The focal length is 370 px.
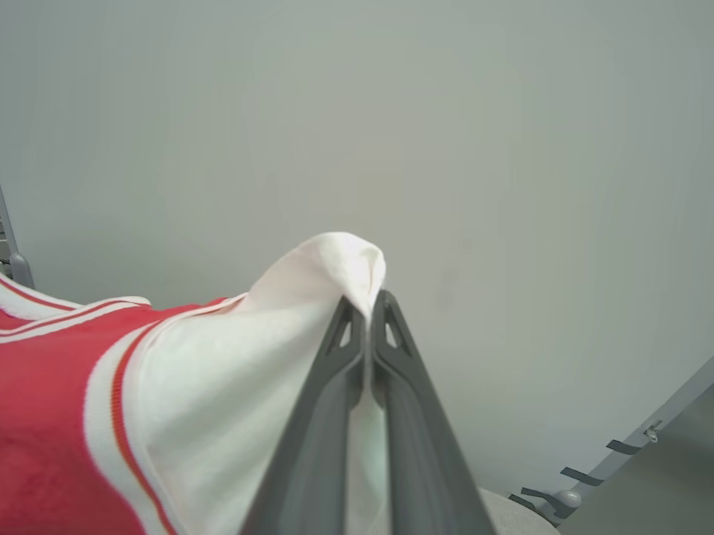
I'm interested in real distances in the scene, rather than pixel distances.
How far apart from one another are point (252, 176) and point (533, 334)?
0.44m

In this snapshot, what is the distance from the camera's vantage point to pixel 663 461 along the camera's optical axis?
43.14 inches

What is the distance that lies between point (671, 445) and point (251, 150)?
1543mm

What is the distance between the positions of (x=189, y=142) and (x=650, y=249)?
0.59 meters

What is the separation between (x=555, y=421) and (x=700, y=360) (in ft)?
0.67

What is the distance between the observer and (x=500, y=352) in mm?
519

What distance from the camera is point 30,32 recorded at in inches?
19.55

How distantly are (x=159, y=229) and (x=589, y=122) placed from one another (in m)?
0.61

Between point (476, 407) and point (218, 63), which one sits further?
point (476, 407)

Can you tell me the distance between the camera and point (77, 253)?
0.69 metres

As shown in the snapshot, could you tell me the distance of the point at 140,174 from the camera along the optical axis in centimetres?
55.5

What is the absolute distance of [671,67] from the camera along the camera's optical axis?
12.80 inches

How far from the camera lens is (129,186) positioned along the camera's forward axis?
57.3 centimetres

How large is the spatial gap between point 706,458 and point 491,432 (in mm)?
1133

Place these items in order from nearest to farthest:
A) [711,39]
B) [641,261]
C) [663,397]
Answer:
[711,39]
[641,261]
[663,397]

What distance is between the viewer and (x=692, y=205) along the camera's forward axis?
14.66 inches

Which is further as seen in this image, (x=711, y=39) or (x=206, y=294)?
(x=206, y=294)

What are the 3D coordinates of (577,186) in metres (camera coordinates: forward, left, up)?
(0.396, -0.240, 0.088)

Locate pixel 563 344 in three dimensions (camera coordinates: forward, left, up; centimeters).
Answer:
(48.7, -27.6, -10.3)

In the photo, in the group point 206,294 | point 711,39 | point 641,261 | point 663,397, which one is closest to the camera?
point 711,39

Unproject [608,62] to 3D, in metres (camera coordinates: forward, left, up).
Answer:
(0.337, -0.238, 0.194)

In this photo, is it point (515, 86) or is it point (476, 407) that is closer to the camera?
point (515, 86)

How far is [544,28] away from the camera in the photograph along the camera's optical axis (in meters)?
0.34
